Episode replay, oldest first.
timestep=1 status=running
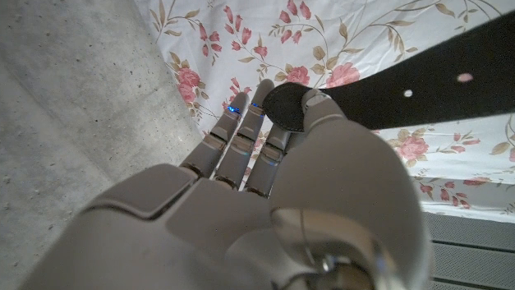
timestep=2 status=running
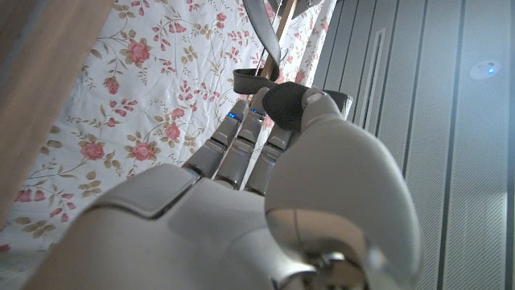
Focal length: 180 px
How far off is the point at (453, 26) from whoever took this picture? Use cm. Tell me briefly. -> Somewhere near 123.5 cm.
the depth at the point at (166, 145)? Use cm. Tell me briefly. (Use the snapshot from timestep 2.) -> Close to 62.5 cm.
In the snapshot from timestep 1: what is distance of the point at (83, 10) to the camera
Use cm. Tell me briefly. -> Close to 37.1 cm.
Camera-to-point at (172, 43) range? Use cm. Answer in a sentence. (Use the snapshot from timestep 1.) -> The depth is 41.3 cm.
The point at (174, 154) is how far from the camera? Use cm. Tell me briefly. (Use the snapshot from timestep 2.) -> 64.1 cm or so.
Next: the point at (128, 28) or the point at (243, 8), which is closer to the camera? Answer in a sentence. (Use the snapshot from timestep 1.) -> That would be the point at (243, 8).
